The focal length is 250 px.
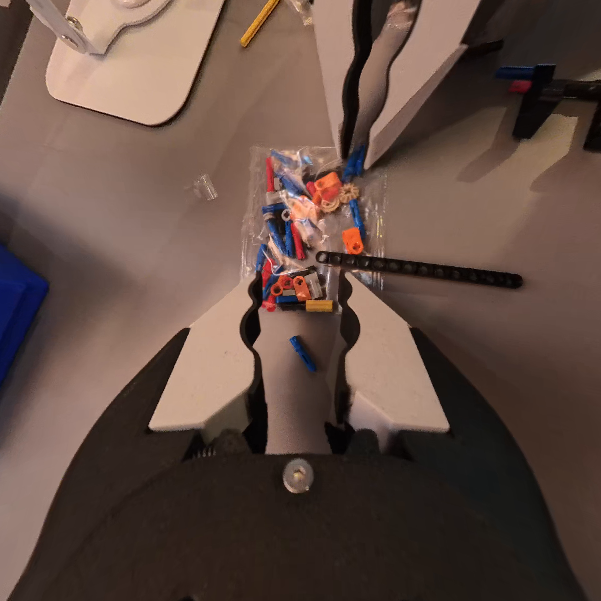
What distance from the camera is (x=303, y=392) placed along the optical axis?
0.510ft

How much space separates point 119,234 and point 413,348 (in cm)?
23.0

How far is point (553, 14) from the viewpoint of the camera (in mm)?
133

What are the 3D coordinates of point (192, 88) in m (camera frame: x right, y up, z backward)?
(-0.083, 0.163, -0.194)

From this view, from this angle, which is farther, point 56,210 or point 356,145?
point 56,210

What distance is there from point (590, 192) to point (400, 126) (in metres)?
0.10

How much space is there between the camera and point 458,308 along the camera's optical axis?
13.6cm

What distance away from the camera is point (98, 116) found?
219mm

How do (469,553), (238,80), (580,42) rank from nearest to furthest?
(469,553), (580,42), (238,80)

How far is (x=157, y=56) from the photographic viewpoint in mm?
201

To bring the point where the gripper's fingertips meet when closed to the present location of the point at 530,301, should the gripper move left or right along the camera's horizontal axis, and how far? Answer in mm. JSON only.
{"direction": "right", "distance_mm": 116}

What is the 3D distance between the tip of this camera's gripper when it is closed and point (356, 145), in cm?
8.8

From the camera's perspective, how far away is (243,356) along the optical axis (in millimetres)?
80

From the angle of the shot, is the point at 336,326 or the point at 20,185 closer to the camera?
the point at 336,326

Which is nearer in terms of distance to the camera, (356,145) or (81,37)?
(356,145)

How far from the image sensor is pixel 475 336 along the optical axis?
0.437 feet

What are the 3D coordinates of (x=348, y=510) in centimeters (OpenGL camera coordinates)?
(0.8, -3.7, -4.5)

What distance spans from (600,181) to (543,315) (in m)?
0.07

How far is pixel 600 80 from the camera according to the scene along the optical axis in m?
0.12

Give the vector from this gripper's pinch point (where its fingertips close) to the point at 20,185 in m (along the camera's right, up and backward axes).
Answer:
(-0.266, 0.094, -0.088)

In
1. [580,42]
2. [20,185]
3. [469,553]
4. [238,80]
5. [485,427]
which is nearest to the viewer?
[469,553]

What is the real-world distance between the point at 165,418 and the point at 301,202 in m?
0.14

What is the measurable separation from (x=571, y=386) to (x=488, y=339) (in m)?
0.04

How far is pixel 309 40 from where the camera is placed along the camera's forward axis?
0.17m

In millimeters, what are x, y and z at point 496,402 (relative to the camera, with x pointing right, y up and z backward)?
(100, -52, -129)

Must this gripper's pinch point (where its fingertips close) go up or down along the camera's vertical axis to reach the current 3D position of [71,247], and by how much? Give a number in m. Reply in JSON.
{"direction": "up", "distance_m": 0.030}

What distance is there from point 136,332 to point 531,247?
257mm
